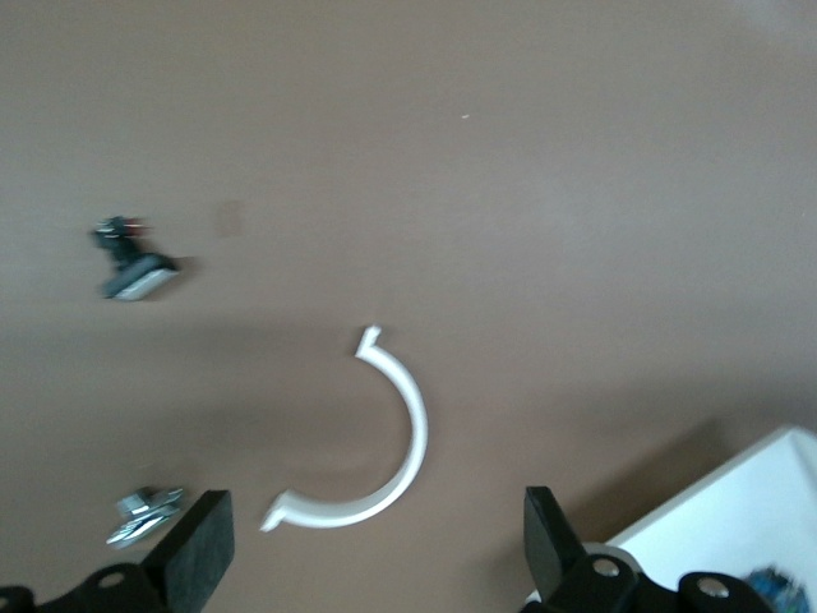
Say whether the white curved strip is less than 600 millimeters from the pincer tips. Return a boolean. True
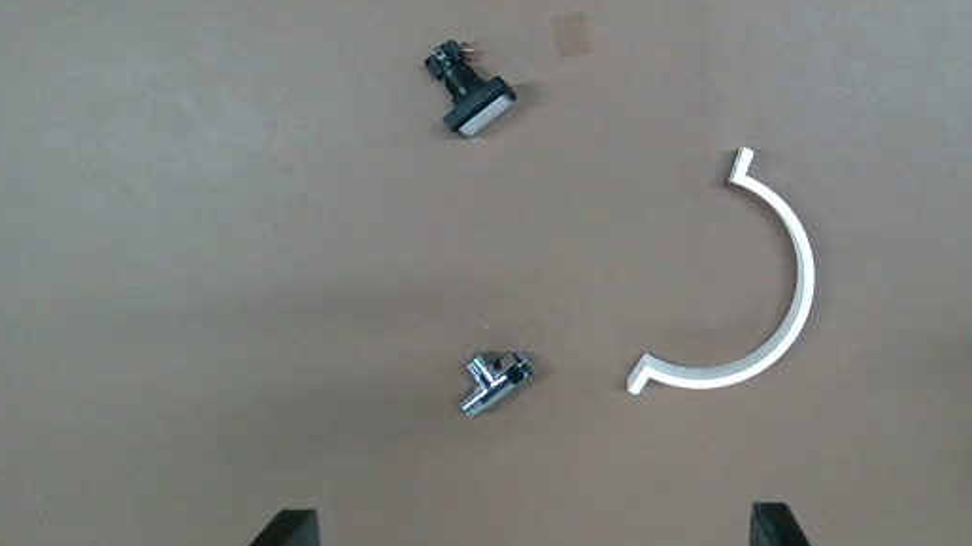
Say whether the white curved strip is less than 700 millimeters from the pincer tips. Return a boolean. True
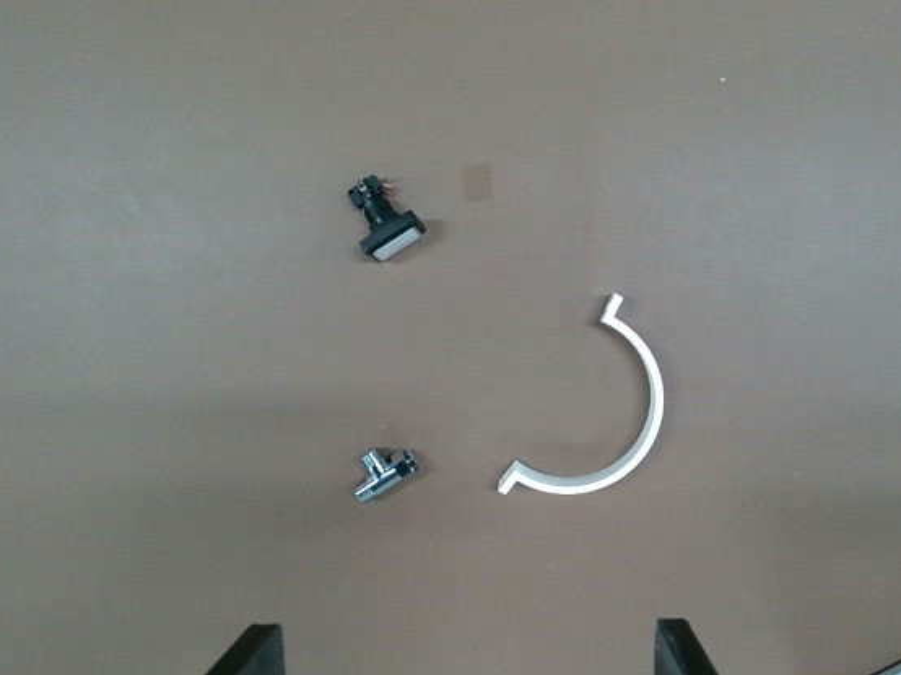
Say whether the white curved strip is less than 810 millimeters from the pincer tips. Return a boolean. True
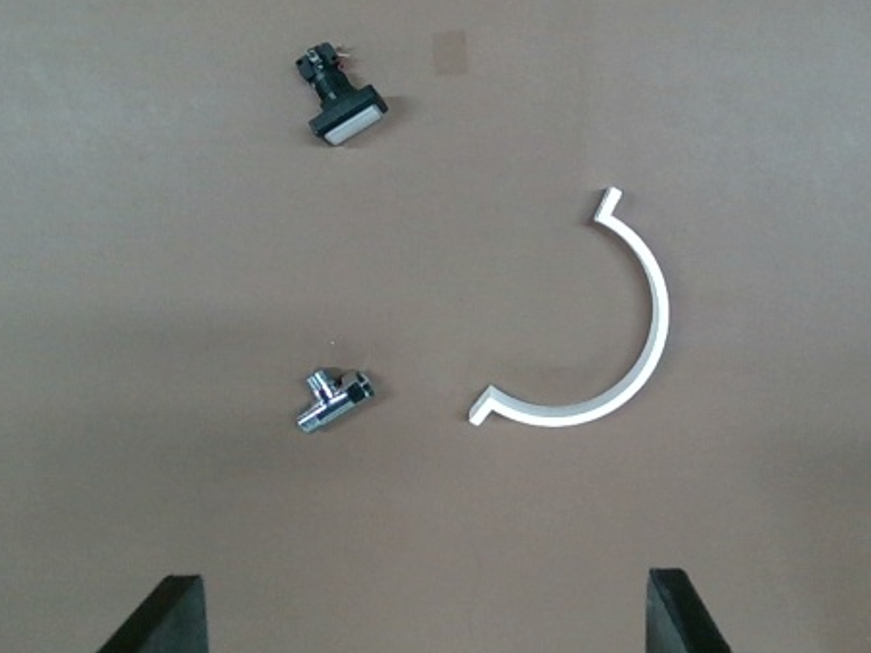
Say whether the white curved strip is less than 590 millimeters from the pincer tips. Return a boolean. True
